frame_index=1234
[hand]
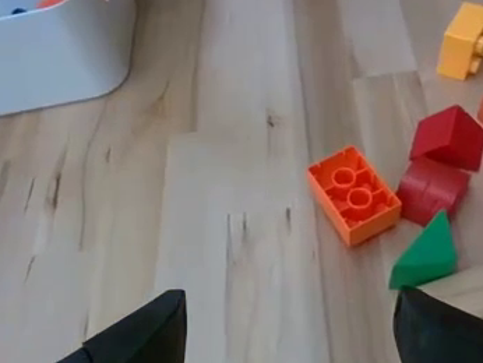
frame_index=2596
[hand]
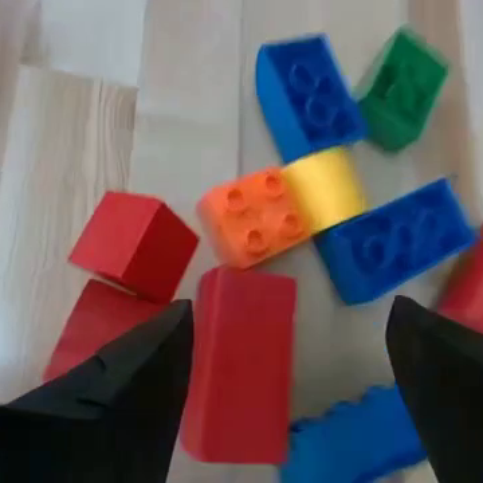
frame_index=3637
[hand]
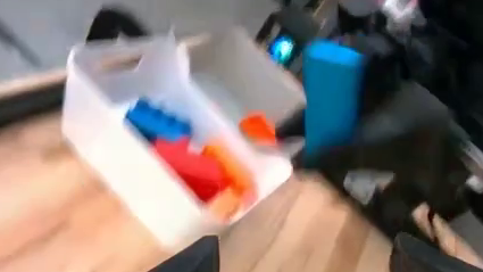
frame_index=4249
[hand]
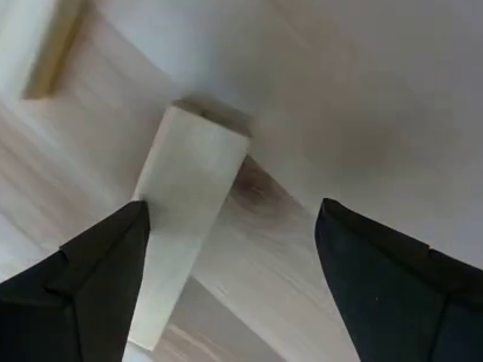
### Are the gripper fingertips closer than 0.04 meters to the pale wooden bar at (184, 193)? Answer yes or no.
Yes

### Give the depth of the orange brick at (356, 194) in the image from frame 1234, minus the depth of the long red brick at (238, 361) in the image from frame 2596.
0.110 meters

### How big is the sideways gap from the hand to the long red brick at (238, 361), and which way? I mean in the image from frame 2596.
Left 0.013 meters

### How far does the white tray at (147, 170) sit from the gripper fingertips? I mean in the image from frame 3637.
0.211 meters

